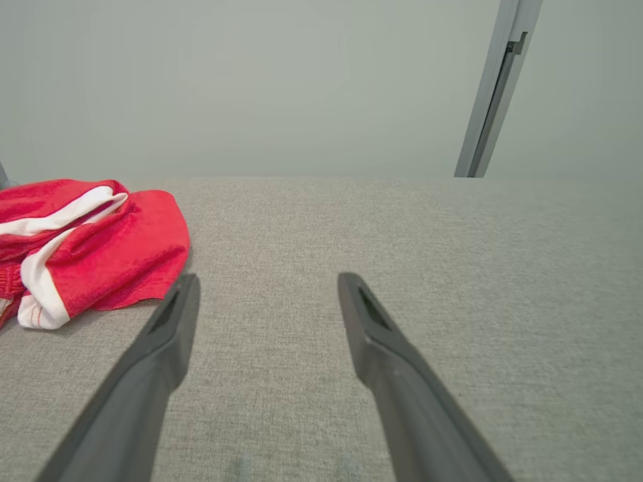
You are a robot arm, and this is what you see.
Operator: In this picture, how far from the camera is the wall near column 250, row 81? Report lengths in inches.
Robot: 24.6 inches
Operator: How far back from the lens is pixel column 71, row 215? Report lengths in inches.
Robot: 9.2 inches
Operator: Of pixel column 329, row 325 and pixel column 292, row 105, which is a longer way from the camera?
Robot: pixel column 292, row 105
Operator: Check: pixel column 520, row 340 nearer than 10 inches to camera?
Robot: yes
